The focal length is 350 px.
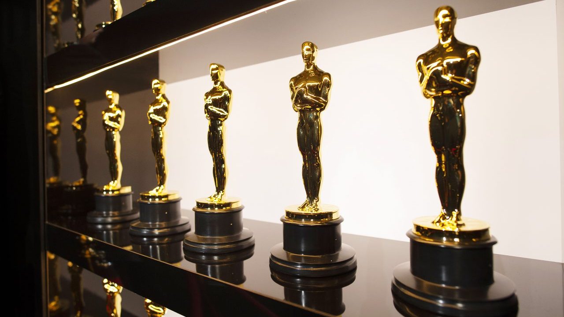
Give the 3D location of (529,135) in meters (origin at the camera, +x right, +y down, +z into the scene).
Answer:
(0.41, -0.04, 0.57)

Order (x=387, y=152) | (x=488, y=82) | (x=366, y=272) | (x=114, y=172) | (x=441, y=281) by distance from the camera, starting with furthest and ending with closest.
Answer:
(x=114, y=172) → (x=387, y=152) → (x=488, y=82) → (x=366, y=272) → (x=441, y=281)

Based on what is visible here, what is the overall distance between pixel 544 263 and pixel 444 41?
14.6 inches

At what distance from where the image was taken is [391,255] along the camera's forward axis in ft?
1.91

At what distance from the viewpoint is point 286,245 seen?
1.80ft

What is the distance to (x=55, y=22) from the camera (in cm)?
101

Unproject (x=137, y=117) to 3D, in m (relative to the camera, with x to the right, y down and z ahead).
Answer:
(-0.47, -0.13, 1.12)

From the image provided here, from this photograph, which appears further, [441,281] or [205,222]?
[205,222]

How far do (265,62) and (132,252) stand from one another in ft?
1.88

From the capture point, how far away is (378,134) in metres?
0.74

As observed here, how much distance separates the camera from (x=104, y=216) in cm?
89

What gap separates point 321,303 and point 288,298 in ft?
0.13

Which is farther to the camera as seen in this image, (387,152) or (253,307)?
(387,152)

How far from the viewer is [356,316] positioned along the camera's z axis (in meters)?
0.37

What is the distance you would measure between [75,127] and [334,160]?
78cm

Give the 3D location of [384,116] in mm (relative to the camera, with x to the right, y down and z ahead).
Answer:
(217, -89, 728)

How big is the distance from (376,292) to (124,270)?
0.48 metres

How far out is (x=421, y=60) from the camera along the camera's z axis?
1.43 ft

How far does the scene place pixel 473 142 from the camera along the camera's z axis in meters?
0.63

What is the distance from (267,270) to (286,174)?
394 mm

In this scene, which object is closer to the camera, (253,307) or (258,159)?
(253,307)

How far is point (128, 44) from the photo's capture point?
2.13 ft

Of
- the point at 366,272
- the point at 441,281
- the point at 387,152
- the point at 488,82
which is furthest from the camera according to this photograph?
the point at 387,152
